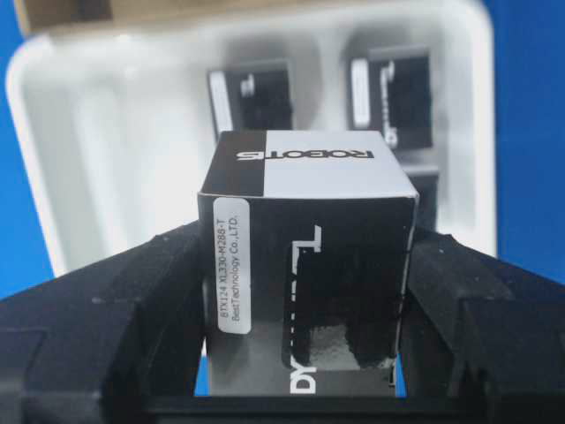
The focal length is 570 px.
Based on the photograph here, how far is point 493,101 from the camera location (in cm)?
34.8

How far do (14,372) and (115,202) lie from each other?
1.122 ft

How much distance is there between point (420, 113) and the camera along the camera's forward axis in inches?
13.10

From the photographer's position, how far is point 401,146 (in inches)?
13.34

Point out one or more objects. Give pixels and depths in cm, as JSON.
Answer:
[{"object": "white tray", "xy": [106, 158], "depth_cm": 40.1}, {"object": "black box", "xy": [305, 256], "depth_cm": 12.6}]

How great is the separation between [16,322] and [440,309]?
70 mm

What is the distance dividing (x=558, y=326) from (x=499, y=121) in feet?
1.078

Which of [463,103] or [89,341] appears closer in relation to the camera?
[89,341]

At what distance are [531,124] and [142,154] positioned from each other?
0.867 ft

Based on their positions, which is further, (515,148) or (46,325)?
(515,148)

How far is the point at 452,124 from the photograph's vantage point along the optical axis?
378 mm

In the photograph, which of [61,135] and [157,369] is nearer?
[157,369]

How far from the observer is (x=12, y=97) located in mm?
356

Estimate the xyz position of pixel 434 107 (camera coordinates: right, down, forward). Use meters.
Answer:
(0.103, -0.074, 0.380)

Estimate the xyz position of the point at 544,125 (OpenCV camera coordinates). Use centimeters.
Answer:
(17.7, -6.2, 38.2)

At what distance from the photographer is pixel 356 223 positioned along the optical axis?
0.123 meters

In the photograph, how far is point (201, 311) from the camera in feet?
0.452

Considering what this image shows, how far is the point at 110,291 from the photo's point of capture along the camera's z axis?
97 millimetres
